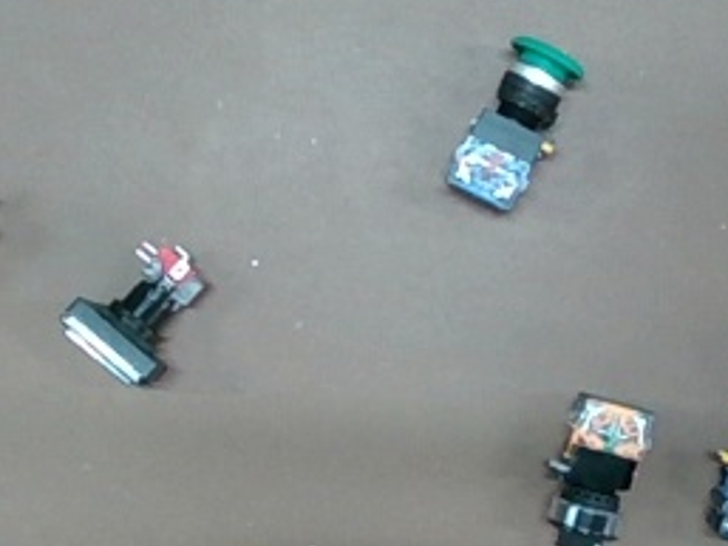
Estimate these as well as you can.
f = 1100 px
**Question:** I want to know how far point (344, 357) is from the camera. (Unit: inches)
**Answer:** It's roughly 21 inches from the lens.

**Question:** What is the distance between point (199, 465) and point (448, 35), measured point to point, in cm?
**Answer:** The distance is about 25 centimetres.

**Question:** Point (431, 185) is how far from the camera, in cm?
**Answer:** I'd say 54 centimetres.

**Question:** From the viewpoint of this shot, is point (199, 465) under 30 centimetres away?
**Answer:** no

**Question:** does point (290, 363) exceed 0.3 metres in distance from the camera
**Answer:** yes

